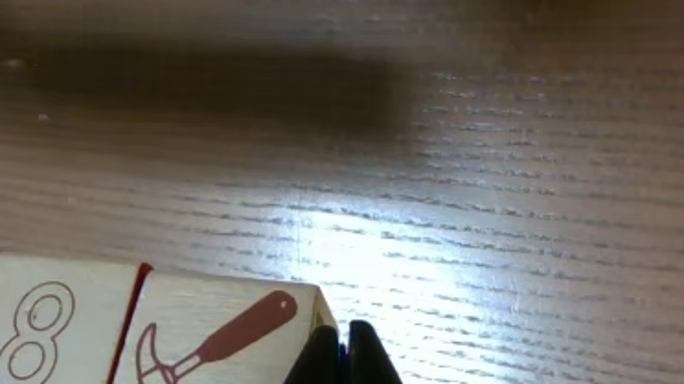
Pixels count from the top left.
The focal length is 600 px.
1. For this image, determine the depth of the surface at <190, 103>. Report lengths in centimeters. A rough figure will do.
16 cm.
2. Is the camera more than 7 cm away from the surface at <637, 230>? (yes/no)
Yes.
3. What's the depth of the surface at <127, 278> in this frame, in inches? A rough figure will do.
4 in.
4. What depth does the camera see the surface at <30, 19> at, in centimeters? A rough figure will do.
16 cm.
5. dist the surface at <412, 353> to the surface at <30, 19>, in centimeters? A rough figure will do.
14 cm.
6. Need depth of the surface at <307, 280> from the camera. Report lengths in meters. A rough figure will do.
0.17 m.
